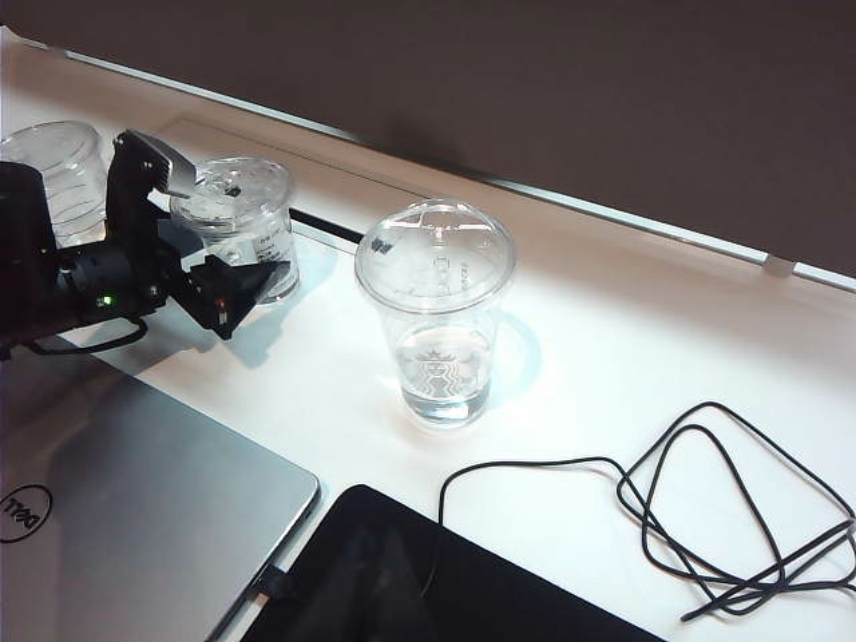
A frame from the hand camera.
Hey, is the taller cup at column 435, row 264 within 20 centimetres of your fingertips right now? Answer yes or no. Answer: no
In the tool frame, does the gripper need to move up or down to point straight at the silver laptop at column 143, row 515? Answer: Shift down.
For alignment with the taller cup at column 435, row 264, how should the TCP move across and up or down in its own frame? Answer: Go 0.1 inches to the right and 2.9 inches down.
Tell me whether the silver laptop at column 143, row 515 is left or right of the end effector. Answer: My answer: left.
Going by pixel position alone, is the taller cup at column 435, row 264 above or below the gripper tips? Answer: In the image, the taller cup at column 435, row 264 is above the gripper tips.
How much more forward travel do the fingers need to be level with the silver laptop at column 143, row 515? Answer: It's 8.0 inches.
